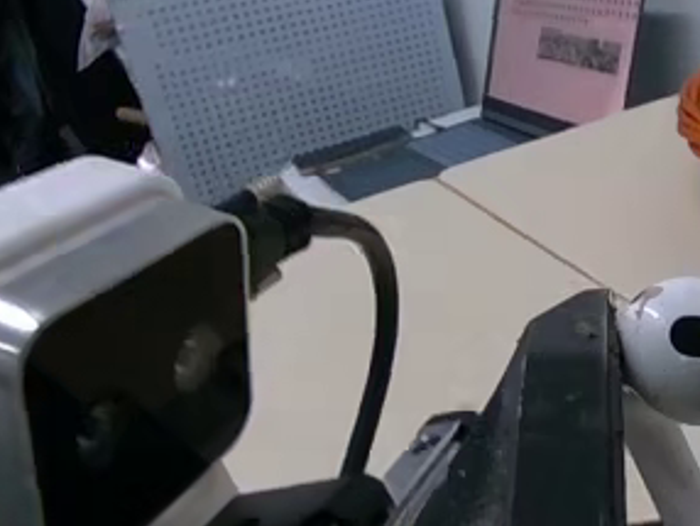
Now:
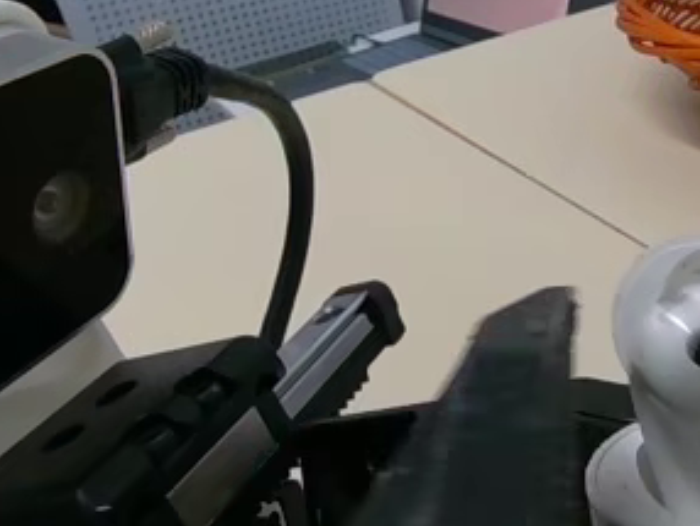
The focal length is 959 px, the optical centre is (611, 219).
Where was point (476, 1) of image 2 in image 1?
[535, 87]
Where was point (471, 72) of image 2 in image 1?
[538, 171]
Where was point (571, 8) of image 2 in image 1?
[629, 98]
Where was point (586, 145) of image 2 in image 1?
[649, 247]
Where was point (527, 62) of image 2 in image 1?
[589, 158]
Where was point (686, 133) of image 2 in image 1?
out of view
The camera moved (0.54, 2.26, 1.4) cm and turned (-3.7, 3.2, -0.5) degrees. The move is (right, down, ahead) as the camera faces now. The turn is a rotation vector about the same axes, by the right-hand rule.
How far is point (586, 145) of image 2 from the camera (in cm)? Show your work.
Match in image 1: (649, 247)
Lens distortion: small
With the camera's turn undone = (649, 247) rotated by (3.7, -3.2, 0.5) degrees = (595, 185)
Disparity in y = 185 - 145 = 40 px
Pixels from centre = 185 - 219 = -34 px
Depth = (focal length * move down - pixels from centre * move ahead) / disparity = (959 * 2.26 - (-34) * 1.4) / 40 = (2167.34 - (-47.6)) / 40 = 2214.94 / 40 = 55.4 cm
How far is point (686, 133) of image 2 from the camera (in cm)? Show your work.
Match in image 1: out of view, so can't triangulate
Estimated depth: about 55.0 cm
